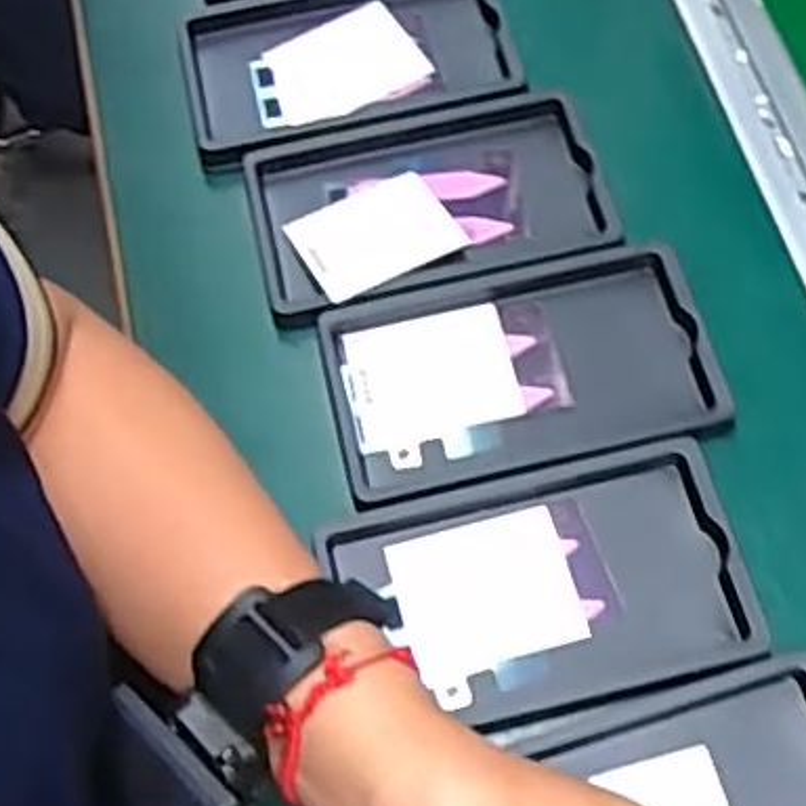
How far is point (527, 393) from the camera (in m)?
0.491
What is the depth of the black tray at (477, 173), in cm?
54.1
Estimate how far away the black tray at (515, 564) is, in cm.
45.6
